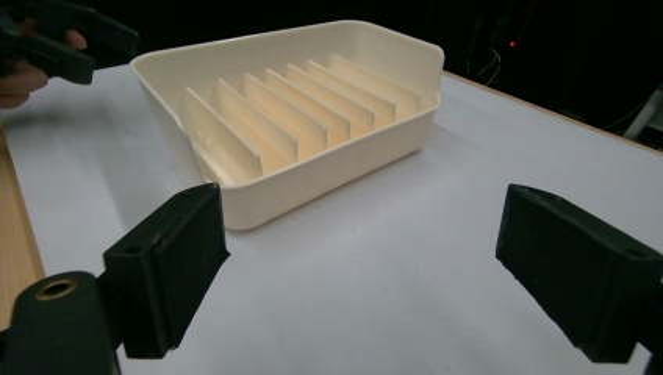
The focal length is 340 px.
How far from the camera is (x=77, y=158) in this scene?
31.1 cm

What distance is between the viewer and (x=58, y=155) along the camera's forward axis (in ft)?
1.027

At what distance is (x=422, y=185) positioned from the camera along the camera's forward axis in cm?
29.6

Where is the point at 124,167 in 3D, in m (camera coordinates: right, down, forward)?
(-0.185, -0.017, 0.302)

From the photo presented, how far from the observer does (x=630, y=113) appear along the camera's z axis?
4.343ft

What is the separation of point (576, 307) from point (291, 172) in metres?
0.176

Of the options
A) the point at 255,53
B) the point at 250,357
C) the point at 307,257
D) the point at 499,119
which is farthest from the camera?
the point at 499,119

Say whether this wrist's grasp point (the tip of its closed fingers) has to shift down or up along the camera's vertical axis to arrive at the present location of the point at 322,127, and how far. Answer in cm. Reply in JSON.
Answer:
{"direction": "up", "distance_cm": 4.9}

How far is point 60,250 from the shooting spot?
231mm

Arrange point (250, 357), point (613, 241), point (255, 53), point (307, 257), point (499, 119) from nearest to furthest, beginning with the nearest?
point (613, 241) < point (250, 357) < point (307, 257) < point (255, 53) < point (499, 119)

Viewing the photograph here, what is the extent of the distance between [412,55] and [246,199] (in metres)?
0.212

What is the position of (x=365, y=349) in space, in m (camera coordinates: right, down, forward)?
(0.019, 0.089, 0.186)

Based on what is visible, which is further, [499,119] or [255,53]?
[499,119]

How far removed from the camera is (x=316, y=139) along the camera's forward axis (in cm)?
25.0

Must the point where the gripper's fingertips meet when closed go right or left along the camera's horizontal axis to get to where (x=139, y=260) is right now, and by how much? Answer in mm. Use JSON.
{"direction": "left", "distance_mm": 43}

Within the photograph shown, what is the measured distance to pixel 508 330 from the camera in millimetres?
198

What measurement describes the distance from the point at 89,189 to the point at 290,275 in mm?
190

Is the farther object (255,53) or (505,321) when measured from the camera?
(255,53)

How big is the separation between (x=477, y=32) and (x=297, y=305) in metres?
1.698

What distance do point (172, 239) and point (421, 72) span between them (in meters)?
0.297

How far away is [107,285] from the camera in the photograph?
62 millimetres

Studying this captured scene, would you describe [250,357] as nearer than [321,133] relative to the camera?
Yes

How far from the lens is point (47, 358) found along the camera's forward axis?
4.4 cm

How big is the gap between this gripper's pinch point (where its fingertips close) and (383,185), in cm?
18.5

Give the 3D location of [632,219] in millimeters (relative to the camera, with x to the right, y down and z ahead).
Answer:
(245, 26, 274)

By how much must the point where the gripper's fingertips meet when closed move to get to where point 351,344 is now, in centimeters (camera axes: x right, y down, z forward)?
(0.2, 8.1, 7.6)

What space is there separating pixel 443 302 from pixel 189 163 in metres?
0.185
